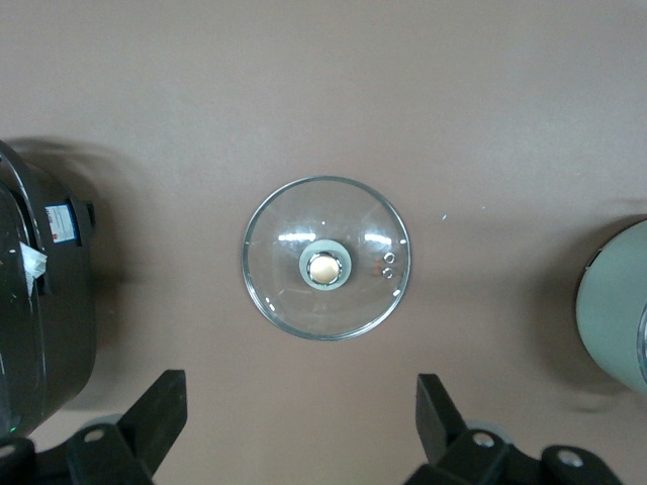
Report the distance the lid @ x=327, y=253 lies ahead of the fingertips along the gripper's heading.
Still 34.9 centimeters.
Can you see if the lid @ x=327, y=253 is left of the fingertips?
nope
